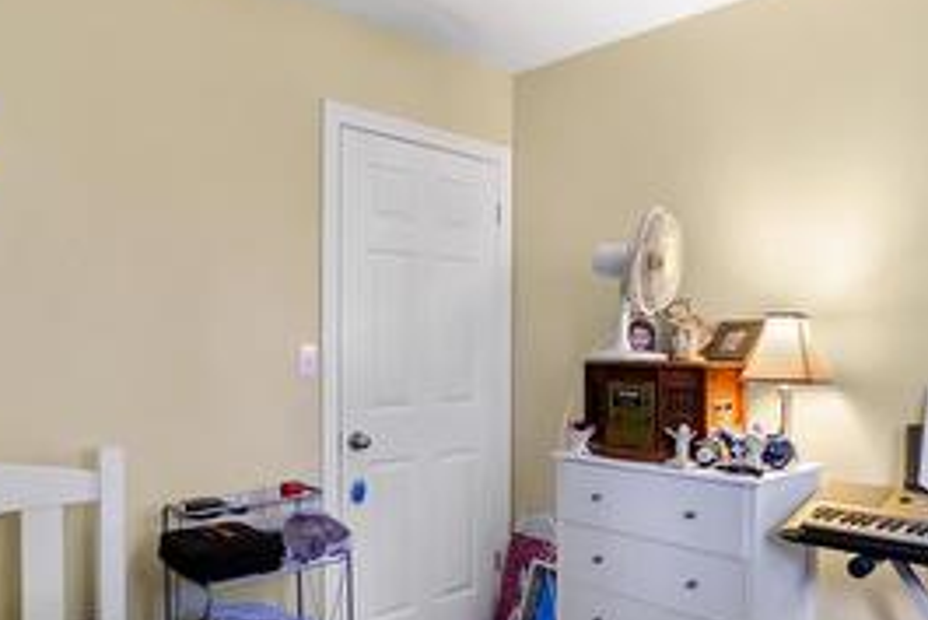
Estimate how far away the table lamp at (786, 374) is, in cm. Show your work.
Edges: (786, 310), (786, 435)
True size ≈ 38.5 cm
Apparent size = 435 - 310 = 125 px
Focal length ≈ 770 px
Depth = focal length × true size / apparent size = 770 × 38.5 / 125 = 237.2 cm
